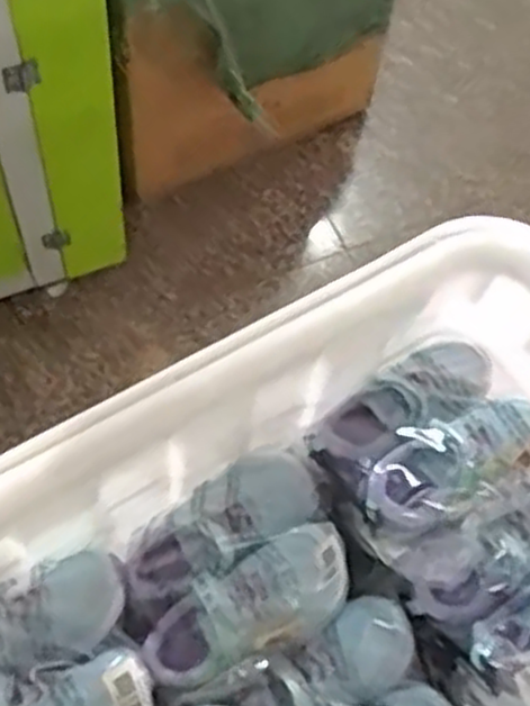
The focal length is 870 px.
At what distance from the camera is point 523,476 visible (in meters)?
0.78

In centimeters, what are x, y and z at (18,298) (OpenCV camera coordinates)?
(-40.0, -9.1, 140.2)

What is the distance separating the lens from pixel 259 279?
145.6cm

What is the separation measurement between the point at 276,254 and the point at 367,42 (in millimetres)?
380

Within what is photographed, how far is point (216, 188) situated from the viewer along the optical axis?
1525 mm

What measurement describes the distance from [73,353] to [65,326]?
5.0 centimetres

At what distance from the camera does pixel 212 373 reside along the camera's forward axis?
69.9 centimetres

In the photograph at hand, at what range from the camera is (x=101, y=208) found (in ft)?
4.01

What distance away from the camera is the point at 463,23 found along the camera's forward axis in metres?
1.72

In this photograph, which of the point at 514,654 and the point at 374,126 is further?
the point at 374,126

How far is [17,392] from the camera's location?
134.1 centimetres

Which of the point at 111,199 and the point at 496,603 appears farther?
the point at 111,199

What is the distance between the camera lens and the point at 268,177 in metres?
1.54

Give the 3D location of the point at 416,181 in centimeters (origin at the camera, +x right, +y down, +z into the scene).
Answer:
(27.5, -31.4, 157.2)

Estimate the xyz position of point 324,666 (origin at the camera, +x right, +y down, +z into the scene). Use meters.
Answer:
(0.048, 0.252, 0.748)

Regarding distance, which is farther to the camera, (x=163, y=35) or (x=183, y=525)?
(x=163, y=35)

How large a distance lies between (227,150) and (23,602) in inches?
36.25

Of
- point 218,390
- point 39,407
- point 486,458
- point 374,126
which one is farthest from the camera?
point 374,126

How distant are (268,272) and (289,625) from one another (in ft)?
2.69

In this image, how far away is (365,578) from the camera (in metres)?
0.84

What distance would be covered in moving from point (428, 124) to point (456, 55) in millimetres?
178

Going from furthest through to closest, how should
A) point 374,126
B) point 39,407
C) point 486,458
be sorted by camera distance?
point 374,126 → point 39,407 → point 486,458

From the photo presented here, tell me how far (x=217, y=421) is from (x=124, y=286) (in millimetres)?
736
